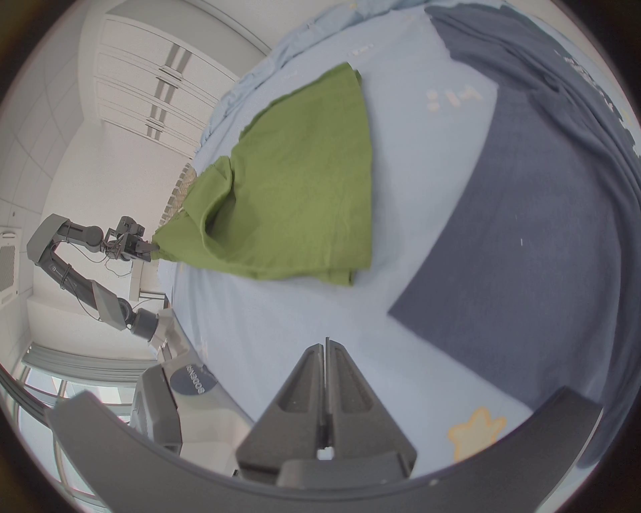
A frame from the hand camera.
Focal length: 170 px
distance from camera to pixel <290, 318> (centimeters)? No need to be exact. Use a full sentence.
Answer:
Seen from the camera, pixel <290, 318> lies at a depth of 14 cm.
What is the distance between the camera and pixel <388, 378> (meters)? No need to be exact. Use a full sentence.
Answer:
Pixel <388, 378> has a depth from the camera of 0.09 m.
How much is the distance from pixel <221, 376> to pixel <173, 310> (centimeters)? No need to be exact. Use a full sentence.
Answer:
The direct distance between pixel <221, 376> and pixel <173, 310> works out to 36 cm.
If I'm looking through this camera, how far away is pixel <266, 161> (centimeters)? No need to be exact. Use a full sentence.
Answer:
The camera sees pixel <266, 161> at a depth of 19 cm.
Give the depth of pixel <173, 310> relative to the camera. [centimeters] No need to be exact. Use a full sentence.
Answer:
The distance between the lens and pixel <173, 310> is 40 cm.
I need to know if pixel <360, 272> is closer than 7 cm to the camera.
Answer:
Nope
